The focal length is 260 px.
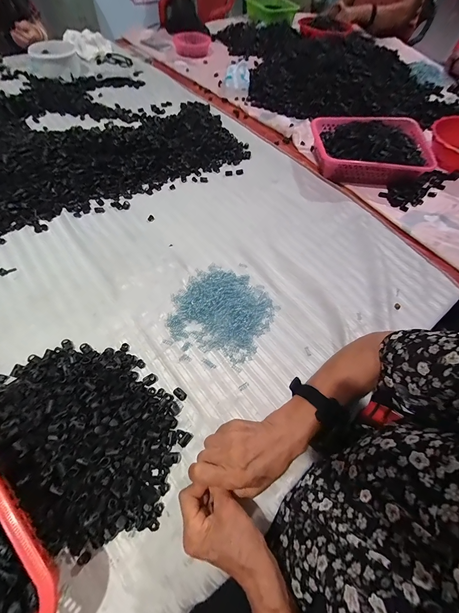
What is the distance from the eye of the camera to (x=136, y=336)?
1.472 feet

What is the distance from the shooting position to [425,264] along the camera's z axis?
586mm

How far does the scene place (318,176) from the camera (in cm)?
70.9

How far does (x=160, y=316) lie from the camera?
465 mm

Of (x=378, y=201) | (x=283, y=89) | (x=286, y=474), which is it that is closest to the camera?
(x=286, y=474)

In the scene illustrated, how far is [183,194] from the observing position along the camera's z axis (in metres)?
0.636

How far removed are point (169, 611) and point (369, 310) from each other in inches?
20.68

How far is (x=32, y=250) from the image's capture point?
0.533 meters

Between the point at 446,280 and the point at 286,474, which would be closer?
the point at 286,474

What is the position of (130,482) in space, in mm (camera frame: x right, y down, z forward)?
(-123, 219, 318)

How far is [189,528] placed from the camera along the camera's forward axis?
0.867ft

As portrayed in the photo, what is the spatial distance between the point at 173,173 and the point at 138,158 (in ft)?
0.296

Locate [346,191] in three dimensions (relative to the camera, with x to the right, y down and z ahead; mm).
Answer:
(318, -312, 695)

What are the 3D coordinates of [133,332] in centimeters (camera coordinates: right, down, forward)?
(-16.9, 4.5, 45.2)

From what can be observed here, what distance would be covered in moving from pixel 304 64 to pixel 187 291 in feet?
3.379

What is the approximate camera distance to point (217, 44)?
3.778 ft

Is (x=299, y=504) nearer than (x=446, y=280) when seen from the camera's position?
Yes

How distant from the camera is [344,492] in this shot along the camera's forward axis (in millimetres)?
271

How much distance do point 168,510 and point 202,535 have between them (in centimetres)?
9.6

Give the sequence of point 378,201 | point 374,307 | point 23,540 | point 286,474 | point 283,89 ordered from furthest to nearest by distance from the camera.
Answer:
point 283,89, point 378,201, point 374,307, point 286,474, point 23,540

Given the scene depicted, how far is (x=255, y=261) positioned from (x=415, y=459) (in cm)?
40.8

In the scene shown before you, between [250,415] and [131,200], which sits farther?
[131,200]

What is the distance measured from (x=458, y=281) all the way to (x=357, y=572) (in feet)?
1.964
